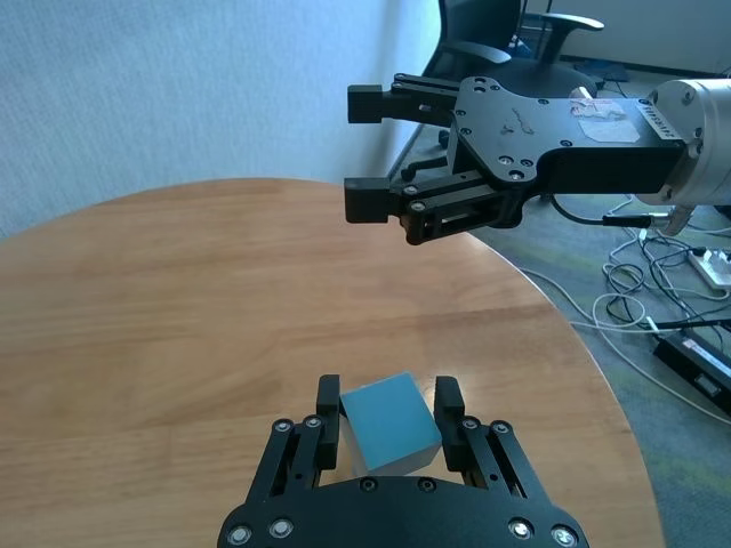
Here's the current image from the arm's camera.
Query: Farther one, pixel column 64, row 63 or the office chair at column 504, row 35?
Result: The office chair at column 504, row 35
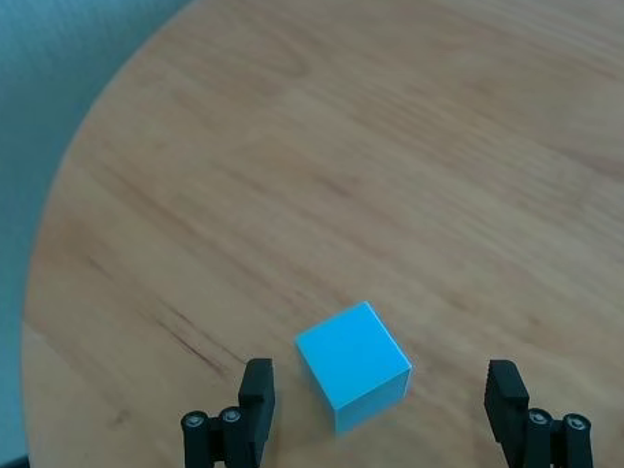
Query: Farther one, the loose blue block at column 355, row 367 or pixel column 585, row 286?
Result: Pixel column 585, row 286
